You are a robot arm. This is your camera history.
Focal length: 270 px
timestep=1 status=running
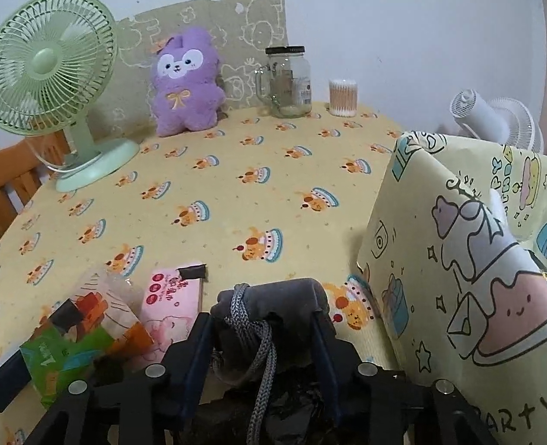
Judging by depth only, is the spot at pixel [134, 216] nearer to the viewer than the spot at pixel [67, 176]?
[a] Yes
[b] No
a
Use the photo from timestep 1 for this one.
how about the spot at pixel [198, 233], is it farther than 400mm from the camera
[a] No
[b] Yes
a
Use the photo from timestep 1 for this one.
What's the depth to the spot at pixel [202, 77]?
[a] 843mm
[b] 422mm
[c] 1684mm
b
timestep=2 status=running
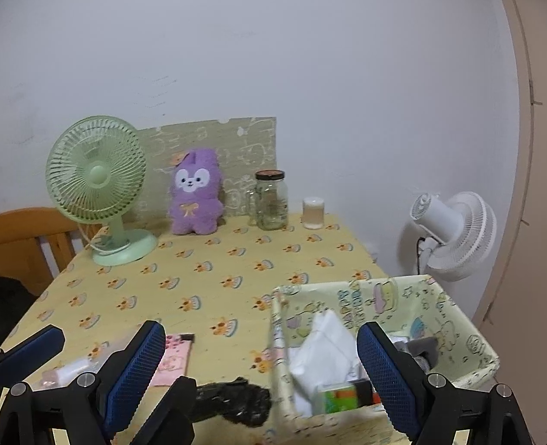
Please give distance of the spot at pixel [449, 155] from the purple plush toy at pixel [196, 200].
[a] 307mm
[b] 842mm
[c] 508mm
b
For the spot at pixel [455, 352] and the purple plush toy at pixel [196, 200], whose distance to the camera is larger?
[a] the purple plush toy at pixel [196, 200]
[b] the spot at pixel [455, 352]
a
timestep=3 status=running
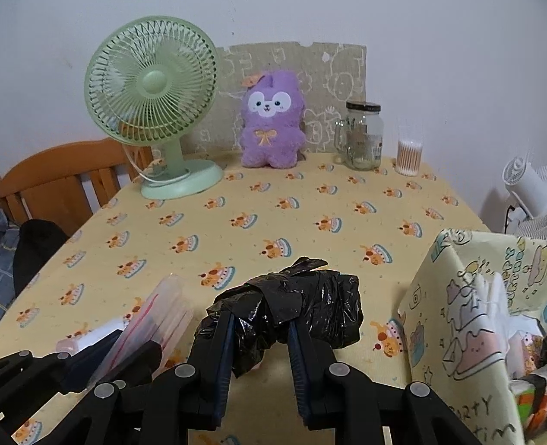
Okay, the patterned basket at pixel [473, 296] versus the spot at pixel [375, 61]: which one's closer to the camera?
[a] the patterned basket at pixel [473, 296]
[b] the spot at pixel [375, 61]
a
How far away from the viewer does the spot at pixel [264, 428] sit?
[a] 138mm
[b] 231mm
a
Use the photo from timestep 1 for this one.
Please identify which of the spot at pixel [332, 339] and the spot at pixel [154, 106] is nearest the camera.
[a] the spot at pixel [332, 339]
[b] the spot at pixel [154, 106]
a
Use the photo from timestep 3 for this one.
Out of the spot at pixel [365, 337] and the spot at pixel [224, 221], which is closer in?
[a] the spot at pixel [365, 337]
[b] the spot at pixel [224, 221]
a
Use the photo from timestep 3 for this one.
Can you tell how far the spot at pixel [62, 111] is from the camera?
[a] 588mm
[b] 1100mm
a
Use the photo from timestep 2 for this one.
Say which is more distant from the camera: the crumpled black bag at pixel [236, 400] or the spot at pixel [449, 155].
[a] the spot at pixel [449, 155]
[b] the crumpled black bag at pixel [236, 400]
a
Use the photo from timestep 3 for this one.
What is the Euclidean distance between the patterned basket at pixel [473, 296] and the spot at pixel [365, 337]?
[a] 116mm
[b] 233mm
a
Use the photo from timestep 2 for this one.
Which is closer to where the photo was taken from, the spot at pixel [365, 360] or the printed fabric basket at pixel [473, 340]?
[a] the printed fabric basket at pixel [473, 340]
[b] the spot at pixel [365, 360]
b
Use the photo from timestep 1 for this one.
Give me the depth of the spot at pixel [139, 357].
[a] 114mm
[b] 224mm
a
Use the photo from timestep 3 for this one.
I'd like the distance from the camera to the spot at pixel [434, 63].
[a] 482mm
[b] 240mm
a
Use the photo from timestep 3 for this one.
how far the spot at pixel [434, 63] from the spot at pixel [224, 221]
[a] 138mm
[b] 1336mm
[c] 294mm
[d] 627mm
d
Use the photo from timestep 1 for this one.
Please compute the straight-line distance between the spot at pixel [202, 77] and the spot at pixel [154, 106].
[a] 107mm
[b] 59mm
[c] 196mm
a
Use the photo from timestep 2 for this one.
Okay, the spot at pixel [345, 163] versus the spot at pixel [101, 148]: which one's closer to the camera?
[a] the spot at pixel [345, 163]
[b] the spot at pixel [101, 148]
b
